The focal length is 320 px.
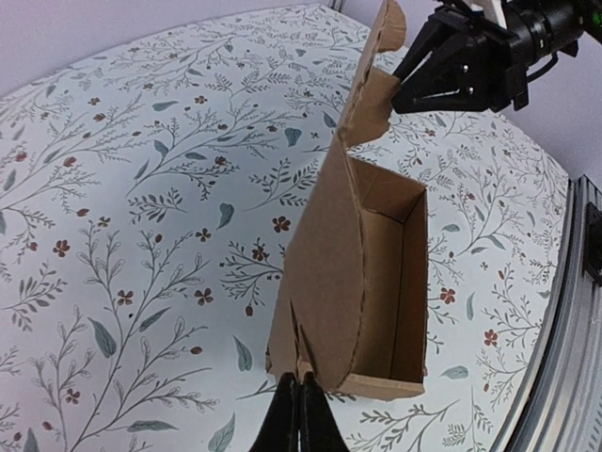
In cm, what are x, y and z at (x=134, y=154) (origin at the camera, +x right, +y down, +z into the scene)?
(-16.8, -6.8, 29.5)

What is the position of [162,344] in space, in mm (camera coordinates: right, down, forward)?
(-97, 88, 204)

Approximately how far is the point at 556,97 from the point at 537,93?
4.2 centimetres

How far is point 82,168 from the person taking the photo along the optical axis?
27.3cm

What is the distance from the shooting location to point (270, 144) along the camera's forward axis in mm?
339

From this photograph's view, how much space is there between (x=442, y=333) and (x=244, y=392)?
0.173 metres

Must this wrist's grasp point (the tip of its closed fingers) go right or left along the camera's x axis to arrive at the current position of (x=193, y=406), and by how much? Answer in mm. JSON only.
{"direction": "left", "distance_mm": 71}

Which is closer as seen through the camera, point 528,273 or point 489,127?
point 528,273

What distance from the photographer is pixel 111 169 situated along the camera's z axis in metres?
0.279

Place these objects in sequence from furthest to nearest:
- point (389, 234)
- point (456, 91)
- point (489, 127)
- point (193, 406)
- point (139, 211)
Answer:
point (489, 127), point (389, 234), point (139, 211), point (456, 91), point (193, 406)

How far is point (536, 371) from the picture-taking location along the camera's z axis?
24.1 cm

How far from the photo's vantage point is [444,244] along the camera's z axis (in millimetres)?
307

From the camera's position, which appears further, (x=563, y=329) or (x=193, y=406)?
(x=563, y=329)

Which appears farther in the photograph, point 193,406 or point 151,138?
point 151,138

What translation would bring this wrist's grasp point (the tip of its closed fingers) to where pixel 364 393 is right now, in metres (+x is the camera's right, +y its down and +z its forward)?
(0.040, 0.052, 0.080)

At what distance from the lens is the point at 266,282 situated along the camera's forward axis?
0.814 ft

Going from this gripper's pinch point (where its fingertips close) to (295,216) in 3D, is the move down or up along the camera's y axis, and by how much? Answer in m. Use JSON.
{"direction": "up", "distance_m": 0.057}

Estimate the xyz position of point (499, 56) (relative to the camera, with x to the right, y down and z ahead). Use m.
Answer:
(0.146, -0.120, 0.180)

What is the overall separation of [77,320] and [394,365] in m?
0.241

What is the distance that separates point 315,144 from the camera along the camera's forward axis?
35.3 centimetres

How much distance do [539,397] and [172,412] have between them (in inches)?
13.15

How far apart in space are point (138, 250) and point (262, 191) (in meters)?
0.125

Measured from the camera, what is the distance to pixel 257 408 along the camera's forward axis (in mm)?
193

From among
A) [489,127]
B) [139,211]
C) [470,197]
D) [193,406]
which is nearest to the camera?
[193,406]

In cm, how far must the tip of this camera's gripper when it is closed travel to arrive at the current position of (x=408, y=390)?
11.0

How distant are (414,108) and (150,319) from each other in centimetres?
25.7

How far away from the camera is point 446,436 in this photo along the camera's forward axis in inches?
7.74
